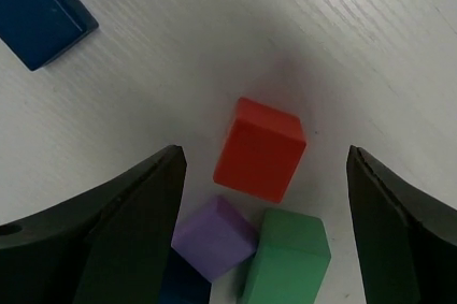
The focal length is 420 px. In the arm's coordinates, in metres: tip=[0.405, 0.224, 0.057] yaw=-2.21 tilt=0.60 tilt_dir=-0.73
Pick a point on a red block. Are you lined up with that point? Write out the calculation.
Red block: pixel (259, 149)
Where the gripper would land if lowered vertically: (264, 141)
Gap right in the picture ≈ -0.002 m
Gap up in the picture ≈ -0.004 m
Picture right, in the arm's axes = (cos(yaw), sin(yaw)) = (cos(-2.21), sin(-2.21)) = (-0.597, -0.803)
Picture up, in the arm's axes = (-sin(yaw), cos(yaw)) = (0.803, -0.597)
Move = gap right × picture right + gap up × picture up = -0.002 × (-0.597, -0.803) + (-0.004) × (0.803, -0.597) = (-0.002, 0.004) m
Goal = tip + move = (0.405, 0.224) + (-0.002, 0.004) = (0.403, 0.228) m
Distance to move = √((-0.002)² + 0.004²) = 0.004 m
Lined up (within 0.02 m)? 0.004 < 0.02, so yes
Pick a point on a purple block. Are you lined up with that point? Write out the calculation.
Purple block: pixel (215, 237)
Where the gripper would land if lowered vertically: (264, 141)
Gap right in the picture ≈ -0.023 m
Gap up in the picture ≈ -0.053 m
Picture right, in the arm's axes = (cos(yaw), sin(yaw)) = (cos(-2.21), sin(-2.21)) = (-0.597, -0.803)
Picture up, in the arm's axes = (-sin(yaw), cos(yaw)) = (0.803, -0.597)
Move = gap right × picture right + gap up × picture up = -0.023 × (-0.597, -0.803) + (-0.053) × (0.803, -0.597) = (-0.029, 0.050) m
Goal = tip + move = (0.405, 0.224) + (-0.029, 0.050) = (0.376, 0.274) m
Distance to move = √((-0.029)² + 0.050²) = 0.058 m
Lined up (within 0.02 m)? 0.058 ≥ 0.02, so no
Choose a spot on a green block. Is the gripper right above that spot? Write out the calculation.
Green block: pixel (283, 278)
Where the gripper would land if lowered vertically: (264, 141)
Gap right in the picture ≈ 0.008 m
Gap up in the picture ≈ -0.065 m
Picture right, in the arm's axes = (cos(yaw), sin(yaw)) = (cos(-2.21), sin(-2.21)) = (-0.597, -0.803)
Picture up, in the arm's axes = (-sin(yaw), cos(yaw)) = (0.803, -0.597)
Move = gap right × picture right + gap up × picture up = 0.008 × (-0.597, -0.803) + (-0.065) × (0.803, -0.597) = (-0.057, 0.032) m
Goal = tip + move = (0.405, 0.224) + (-0.057, 0.032) = (0.348, 0.256) m
Distance to move = √((-0.057)² + 0.032²) = 0.065 m
Lined up (within 0.02 m)? 0.065 ≥ 0.02, so no
